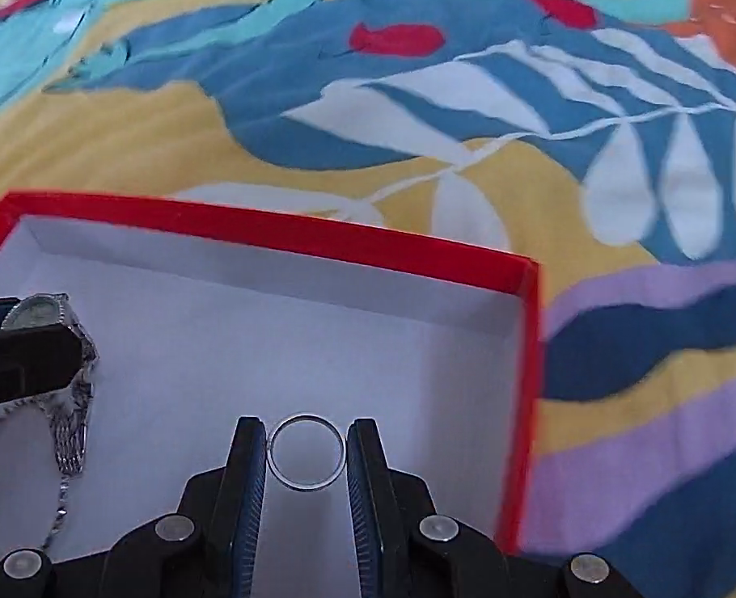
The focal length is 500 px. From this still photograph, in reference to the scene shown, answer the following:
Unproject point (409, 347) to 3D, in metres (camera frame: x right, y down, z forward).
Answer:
(0.014, 0.015, 0.161)

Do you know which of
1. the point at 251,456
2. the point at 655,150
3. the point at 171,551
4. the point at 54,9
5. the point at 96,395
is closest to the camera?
the point at 171,551

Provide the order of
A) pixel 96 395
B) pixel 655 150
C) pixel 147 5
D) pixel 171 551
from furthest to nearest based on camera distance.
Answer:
1. pixel 147 5
2. pixel 655 150
3. pixel 96 395
4. pixel 171 551

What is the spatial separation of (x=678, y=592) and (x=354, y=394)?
12.2 cm

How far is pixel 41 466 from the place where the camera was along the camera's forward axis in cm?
14.0

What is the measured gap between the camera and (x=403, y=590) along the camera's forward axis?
0.069 m

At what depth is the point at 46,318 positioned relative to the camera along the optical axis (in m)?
0.128

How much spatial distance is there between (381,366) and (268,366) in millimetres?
37

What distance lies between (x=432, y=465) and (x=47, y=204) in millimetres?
169

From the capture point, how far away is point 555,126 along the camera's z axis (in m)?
0.221

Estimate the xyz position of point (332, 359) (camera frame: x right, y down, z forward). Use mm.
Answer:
(-11, 19, 161)

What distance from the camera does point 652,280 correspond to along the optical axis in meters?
0.162

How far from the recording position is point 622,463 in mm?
132

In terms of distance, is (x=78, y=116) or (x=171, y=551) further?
(x=78, y=116)

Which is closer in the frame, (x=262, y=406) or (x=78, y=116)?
(x=262, y=406)

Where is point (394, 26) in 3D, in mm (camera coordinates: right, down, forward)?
(22, -180, 297)

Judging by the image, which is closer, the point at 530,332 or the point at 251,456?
the point at 251,456

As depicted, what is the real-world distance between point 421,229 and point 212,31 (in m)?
0.241

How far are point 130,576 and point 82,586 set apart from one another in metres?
0.012

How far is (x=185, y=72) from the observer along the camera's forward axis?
0.272 metres

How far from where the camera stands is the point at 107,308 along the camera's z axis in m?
0.174

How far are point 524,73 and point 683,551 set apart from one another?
0.227m

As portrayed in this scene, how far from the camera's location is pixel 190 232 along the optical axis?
0.161 meters
